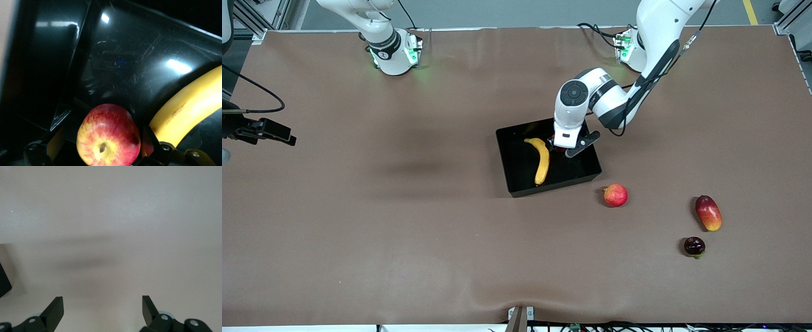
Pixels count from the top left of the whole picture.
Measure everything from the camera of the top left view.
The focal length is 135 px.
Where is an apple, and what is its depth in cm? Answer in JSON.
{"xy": [108, 135], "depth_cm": 13.0}
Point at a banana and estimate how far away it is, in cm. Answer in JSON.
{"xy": [191, 110], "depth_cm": 14.8}
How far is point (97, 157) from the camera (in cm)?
13.3
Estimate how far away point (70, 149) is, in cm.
20.5
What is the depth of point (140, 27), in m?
0.166
